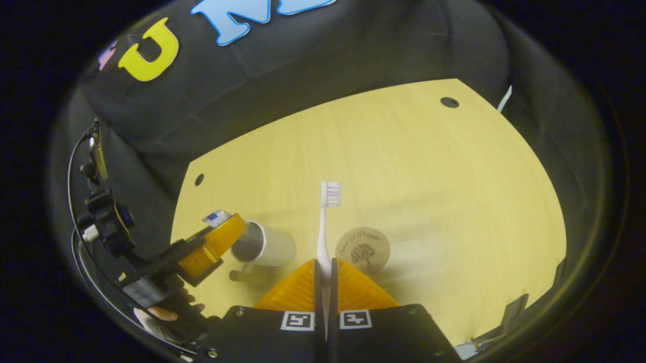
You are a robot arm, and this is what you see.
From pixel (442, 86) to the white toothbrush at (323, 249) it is 66 cm.
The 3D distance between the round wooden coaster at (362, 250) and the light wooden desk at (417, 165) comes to 22 cm.
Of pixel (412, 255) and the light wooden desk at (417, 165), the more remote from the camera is the light wooden desk at (417, 165).
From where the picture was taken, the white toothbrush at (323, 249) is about 15 cm away.
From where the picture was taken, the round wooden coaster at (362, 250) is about 30 cm away.
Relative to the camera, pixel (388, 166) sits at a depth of 38 cm.
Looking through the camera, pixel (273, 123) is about 63 cm away.
